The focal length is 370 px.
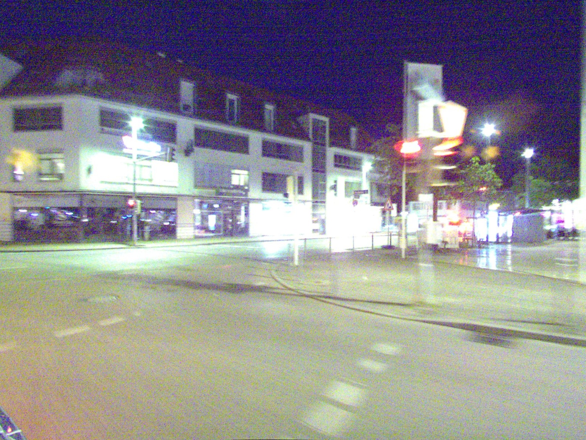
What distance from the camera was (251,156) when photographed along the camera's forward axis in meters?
35.7

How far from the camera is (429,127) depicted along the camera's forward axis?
21.4ft

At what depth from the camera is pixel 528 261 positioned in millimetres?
14476

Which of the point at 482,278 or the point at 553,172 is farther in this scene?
the point at 553,172

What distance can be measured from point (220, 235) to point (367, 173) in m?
24.6

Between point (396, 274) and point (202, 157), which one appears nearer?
point (396, 274)

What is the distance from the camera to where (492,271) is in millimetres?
11229

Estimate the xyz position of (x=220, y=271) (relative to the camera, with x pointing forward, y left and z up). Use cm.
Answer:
(1226, 246, -168)

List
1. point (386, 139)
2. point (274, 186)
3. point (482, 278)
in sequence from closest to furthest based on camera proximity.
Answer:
point (482, 278) < point (386, 139) < point (274, 186)

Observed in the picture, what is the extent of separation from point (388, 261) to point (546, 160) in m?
37.3

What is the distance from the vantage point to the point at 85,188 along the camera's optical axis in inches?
988

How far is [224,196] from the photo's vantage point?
3165 centimetres

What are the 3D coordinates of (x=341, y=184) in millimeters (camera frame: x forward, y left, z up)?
(45590, -5970, 4241)

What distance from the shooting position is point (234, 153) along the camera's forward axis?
1353 inches

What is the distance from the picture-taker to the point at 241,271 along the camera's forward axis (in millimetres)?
12311

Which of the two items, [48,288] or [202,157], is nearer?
[48,288]

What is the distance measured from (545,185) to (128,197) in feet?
124

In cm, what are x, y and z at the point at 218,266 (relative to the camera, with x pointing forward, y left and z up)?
(1403, 292, -174)

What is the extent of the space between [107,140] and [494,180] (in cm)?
2593

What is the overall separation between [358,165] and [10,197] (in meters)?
37.5

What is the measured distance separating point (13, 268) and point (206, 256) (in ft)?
25.4

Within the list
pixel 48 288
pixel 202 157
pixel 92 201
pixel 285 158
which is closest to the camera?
pixel 48 288

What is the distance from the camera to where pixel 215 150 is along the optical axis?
32.9m
